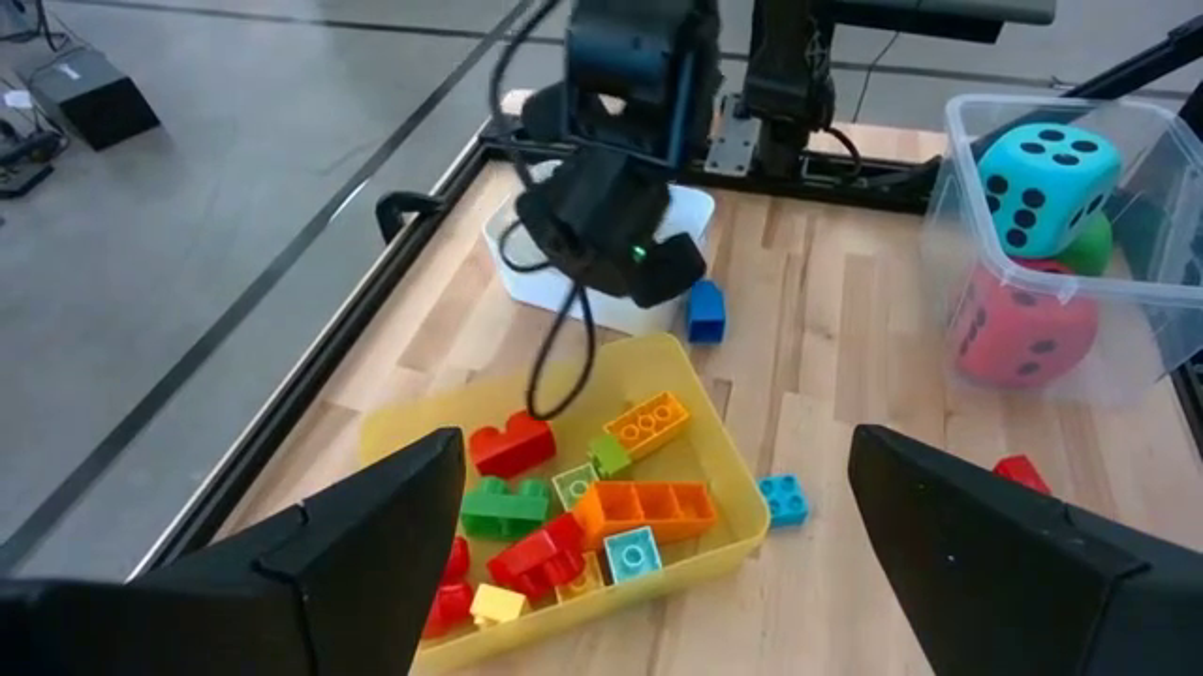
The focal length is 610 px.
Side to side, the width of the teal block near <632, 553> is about 32 mm.
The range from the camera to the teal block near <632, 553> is 399 mm.
